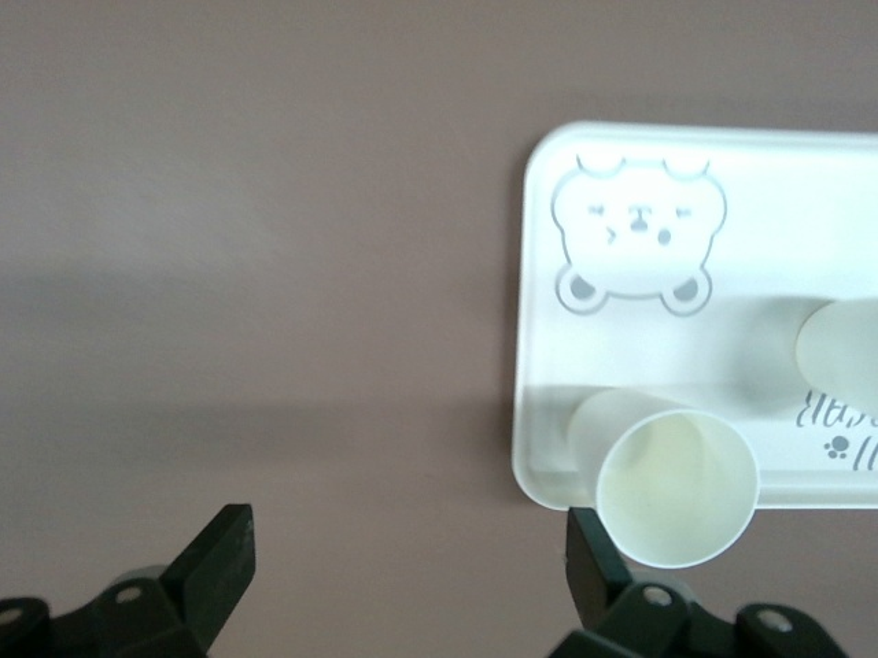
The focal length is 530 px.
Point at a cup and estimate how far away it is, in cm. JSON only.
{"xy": [837, 343], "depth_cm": 28.5}
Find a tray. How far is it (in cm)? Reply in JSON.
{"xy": [683, 247], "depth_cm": 30.8}
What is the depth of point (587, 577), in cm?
12.6
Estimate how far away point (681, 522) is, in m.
0.269
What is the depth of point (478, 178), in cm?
29.9
